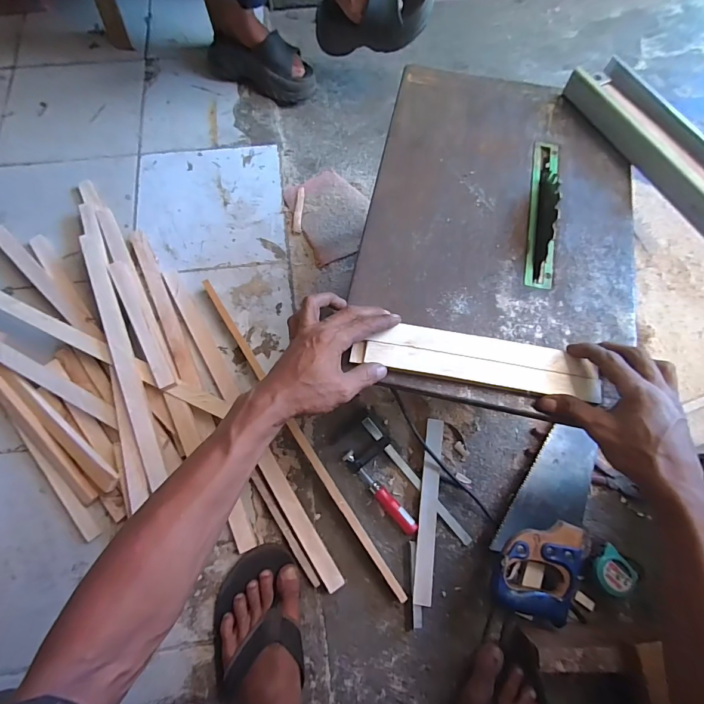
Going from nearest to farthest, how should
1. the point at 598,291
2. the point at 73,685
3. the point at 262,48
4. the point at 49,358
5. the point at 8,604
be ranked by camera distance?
the point at 73,685 < the point at 598,291 < the point at 8,604 < the point at 49,358 < the point at 262,48

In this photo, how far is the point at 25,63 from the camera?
35.70 inches

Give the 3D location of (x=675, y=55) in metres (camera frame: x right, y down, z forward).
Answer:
(0.777, -0.712, 0.914)

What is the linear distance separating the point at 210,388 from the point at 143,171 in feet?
1.649

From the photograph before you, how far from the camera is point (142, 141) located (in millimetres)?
812

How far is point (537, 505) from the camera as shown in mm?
569

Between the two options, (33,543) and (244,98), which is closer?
(33,543)

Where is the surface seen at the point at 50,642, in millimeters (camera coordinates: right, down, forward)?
(-210, 202, 265)

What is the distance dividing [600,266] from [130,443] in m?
0.676

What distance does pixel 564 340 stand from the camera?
0.427 meters

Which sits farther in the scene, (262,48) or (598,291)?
(262,48)

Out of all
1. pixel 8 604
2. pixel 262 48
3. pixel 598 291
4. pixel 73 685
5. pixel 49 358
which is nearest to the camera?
pixel 73 685

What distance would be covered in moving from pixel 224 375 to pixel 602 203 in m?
0.606

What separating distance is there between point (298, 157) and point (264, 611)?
0.832 metres

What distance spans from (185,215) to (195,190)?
6.5cm

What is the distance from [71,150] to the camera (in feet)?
2.634

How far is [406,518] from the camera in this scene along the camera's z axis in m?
0.571

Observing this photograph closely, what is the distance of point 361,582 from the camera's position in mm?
563

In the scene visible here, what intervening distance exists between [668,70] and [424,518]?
1.168 meters

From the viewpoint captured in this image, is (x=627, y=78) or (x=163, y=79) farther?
(x=163, y=79)

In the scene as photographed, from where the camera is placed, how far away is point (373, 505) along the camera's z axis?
1.971 feet

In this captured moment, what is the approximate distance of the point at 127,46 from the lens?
87.9 cm

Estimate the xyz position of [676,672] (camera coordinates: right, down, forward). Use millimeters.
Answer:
(248, 245, 291)
